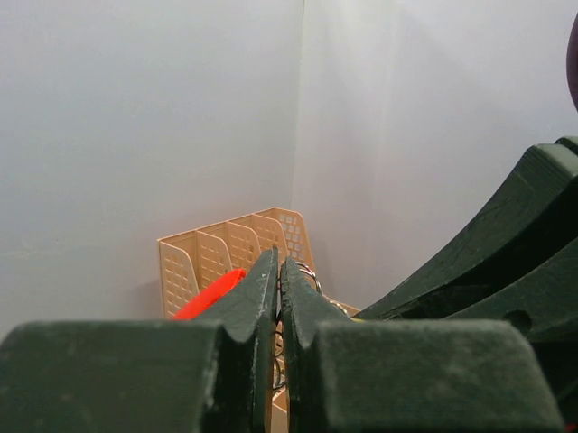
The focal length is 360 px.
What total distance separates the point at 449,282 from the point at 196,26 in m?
0.678

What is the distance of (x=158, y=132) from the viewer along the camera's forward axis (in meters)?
0.635

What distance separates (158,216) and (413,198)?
1.708 ft

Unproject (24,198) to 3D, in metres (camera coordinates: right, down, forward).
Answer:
(-0.367, -0.030, 0.498)

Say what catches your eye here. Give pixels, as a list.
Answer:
- thin metal wire keyring [308,271]

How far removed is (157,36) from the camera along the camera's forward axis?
0.596m

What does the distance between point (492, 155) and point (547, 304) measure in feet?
2.105

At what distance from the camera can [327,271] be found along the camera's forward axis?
36.65 inches

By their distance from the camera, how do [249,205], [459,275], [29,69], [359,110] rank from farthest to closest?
[249,205] > [359,110] > [29,69] > [459,275]

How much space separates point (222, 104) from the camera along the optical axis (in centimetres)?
72.6

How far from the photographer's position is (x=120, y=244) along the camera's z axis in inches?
24.44

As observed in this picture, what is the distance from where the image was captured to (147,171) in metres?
0.635

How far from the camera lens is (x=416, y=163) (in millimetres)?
732

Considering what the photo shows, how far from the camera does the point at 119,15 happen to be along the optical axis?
546 millimetres

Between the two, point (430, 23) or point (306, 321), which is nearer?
point (306, 321)

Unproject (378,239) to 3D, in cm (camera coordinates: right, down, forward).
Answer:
(22.3, 4.7, 82.0)

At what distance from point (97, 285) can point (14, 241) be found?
146 millimetres

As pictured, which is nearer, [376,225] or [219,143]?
[219,143]
